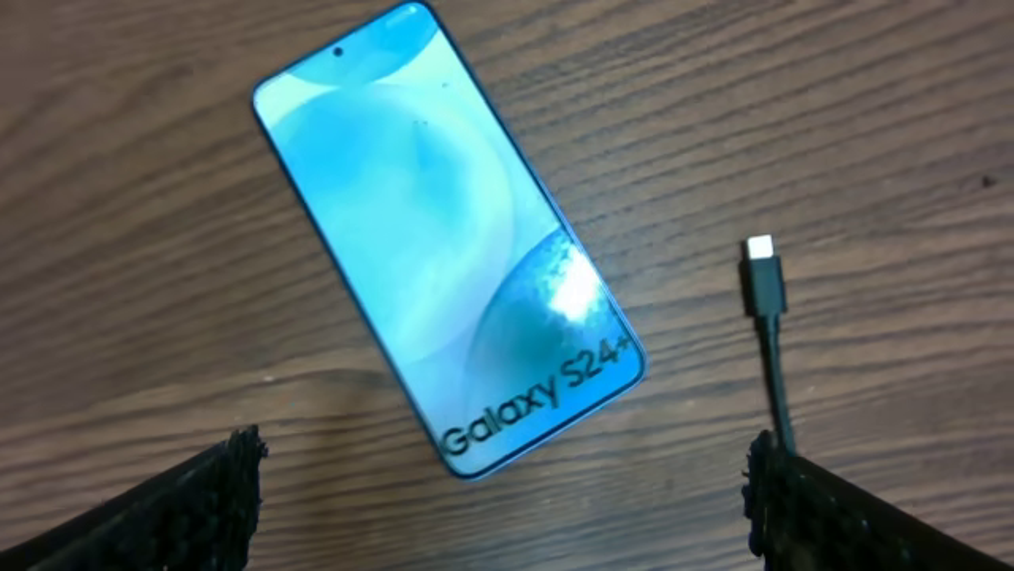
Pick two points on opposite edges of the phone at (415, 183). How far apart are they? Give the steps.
True span ≈ 15.7 cm
Endpoints: (334, 42), (558, 430)
Span in the image = sqrt((558 - 334)^2 + (430 - 42)^2) = 448 px
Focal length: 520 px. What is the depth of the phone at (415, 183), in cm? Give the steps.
Depth = focal length * true span / span in the image = 520 * 15.7 / 448 = 18.2 cm
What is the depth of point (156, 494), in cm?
7.0
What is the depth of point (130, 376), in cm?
18.2
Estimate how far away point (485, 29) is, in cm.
19.4
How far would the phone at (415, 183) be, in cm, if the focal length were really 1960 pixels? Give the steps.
Depth = focal length * true span / span in the image = 1960 * 15.7 / 448 = 68.7 cm
